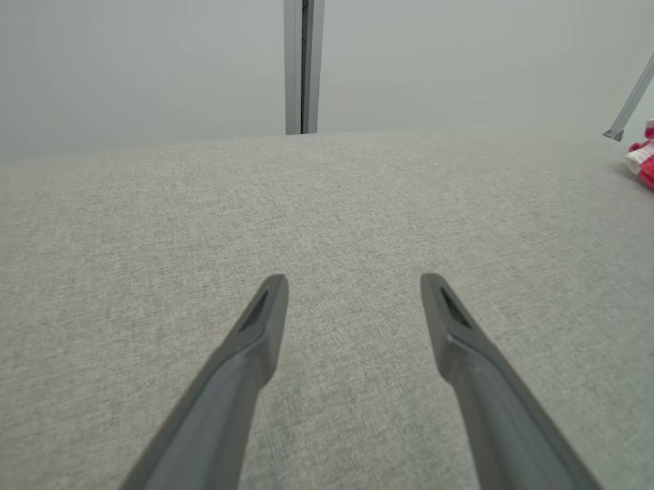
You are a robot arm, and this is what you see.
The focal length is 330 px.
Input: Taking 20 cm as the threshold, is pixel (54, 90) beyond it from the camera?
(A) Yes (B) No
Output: (A) Yes
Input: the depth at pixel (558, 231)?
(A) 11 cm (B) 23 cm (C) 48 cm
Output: (B) 23 cm
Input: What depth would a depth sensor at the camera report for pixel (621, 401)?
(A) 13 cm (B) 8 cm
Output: (A) 13 cm
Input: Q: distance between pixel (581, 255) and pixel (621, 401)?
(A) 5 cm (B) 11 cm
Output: (B) 11 cm
